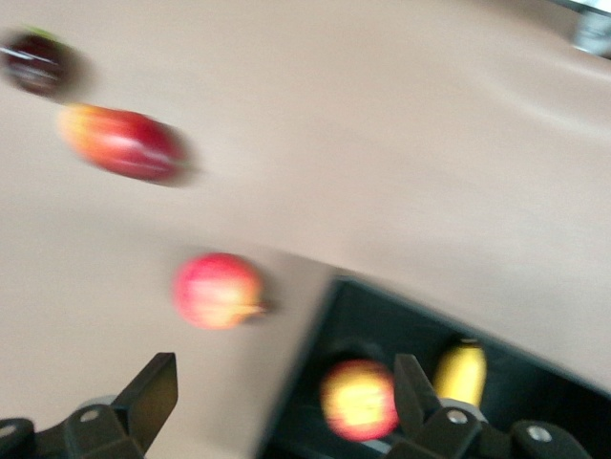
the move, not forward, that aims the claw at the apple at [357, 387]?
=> 58mm right and 107mm down should do it.
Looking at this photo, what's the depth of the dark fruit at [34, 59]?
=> Around 362mm.
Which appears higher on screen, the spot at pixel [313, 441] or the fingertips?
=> In the image, the fingertips appear higher than the spot at pixel [313, 441].
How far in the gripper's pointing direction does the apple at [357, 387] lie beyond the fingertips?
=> Approximately 191mm.
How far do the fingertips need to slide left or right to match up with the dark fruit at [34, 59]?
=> 260mm left or so.
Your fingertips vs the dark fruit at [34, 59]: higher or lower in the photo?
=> The fingertips are lower in the photo.
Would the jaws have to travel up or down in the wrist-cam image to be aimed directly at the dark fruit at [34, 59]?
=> Camera frame says up.
